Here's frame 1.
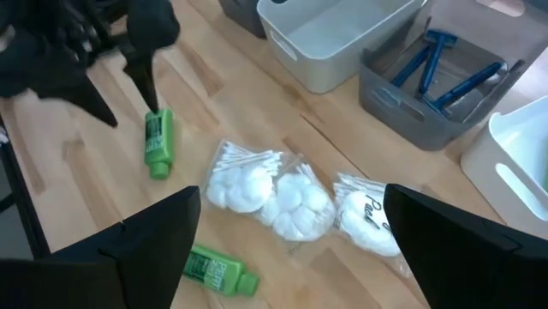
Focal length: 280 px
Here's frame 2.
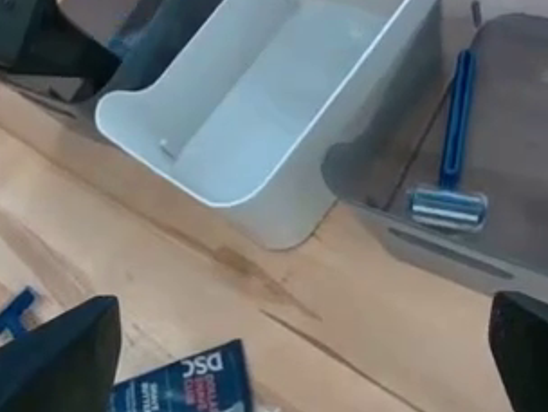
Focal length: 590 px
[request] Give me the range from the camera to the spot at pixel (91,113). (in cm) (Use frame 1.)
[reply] About 31.6cm
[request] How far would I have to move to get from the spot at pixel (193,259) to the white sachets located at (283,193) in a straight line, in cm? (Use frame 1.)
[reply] About 12.0cm
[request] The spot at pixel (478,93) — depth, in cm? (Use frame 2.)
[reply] About 36.1cm
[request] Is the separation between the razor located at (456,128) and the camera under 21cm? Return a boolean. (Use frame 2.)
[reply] False
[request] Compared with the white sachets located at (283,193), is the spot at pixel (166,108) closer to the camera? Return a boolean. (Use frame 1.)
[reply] False
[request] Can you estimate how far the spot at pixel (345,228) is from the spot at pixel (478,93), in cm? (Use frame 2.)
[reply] About 11.5cm
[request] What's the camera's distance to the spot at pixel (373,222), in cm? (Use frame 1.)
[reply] About 28.0cm
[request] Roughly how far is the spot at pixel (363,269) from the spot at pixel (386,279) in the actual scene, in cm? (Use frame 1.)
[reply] About 2.3cm
